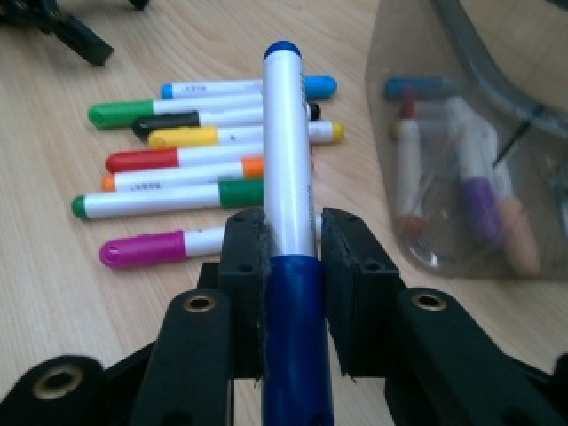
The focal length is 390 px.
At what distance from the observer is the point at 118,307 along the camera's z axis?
0.202 m

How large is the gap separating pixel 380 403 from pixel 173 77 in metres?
0.278

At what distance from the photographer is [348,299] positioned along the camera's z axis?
7.5 cm

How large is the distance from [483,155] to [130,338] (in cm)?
18.1

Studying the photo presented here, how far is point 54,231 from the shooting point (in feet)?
0.737

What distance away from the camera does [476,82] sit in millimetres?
127

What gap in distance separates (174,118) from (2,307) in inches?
6.11

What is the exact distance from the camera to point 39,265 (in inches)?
8.34

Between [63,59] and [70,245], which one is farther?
[63,59]

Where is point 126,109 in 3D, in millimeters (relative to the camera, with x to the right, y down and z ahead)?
(-112, -74, 268)

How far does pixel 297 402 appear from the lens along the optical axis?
7.8 centimetres

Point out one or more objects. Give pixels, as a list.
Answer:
- blue-capped marker (288, 149)

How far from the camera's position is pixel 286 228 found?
0.096m

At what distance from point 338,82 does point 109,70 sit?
0.192 meters

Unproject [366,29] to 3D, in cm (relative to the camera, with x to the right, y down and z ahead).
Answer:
(7.9, -17.7, 37.6)

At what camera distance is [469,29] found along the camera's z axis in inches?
5.58

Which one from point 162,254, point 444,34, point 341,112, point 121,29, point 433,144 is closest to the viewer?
point 444,34

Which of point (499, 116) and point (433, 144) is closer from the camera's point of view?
point (499, 116)
